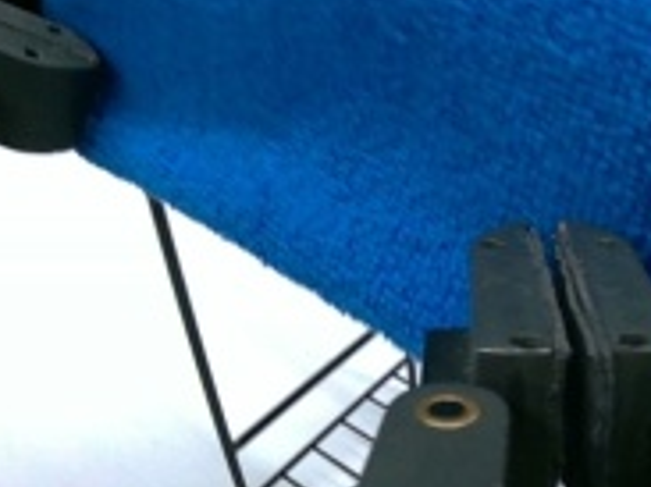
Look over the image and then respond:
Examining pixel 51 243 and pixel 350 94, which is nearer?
pixel 350 94

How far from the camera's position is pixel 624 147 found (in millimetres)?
111

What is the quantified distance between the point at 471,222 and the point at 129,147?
0.086 metres

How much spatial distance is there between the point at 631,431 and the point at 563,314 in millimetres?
19

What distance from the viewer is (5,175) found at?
627 mm

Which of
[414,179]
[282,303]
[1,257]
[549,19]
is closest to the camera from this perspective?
[549,19]

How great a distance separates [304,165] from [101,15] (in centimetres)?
6.1

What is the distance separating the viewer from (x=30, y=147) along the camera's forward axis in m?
0.181

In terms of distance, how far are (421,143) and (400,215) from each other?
0.014 m

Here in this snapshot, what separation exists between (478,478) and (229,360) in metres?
0.391

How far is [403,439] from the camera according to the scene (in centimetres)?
6.3

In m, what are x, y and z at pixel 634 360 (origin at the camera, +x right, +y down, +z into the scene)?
(0.028, 0.011, 0.067)

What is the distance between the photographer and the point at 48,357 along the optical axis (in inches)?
18.18

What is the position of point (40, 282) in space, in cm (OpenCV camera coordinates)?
(-17.1, 2.4, 51.6)

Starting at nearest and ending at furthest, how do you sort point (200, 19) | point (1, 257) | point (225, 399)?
point (200, 19)
point (225, 399)
point (1, 257)

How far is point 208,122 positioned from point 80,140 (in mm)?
38

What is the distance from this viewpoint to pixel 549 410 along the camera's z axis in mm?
71

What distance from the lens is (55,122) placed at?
17.7cm

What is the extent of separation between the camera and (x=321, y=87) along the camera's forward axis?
14.5cm

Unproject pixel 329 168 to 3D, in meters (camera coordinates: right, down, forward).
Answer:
(0.001, -0.014, 0.149)

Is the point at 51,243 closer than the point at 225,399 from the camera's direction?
No

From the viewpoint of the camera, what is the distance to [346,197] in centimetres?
14.7

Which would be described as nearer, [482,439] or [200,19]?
[482,439]
